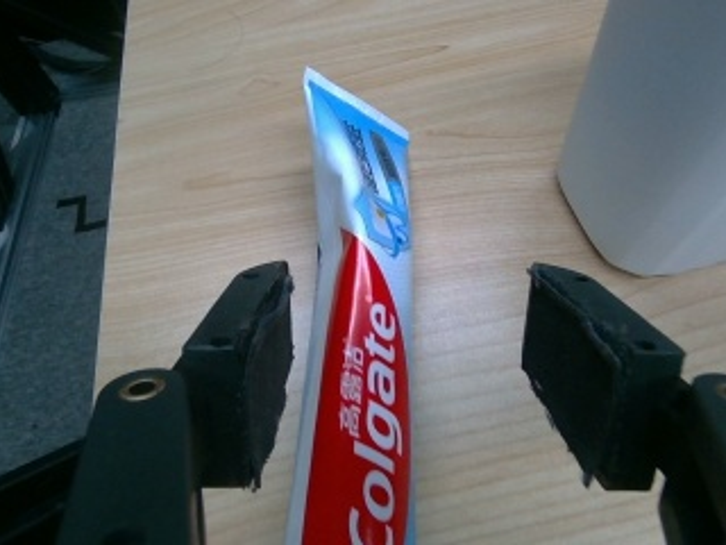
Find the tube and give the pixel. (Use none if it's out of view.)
x=364, y=341
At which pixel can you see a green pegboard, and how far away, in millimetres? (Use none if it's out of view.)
none
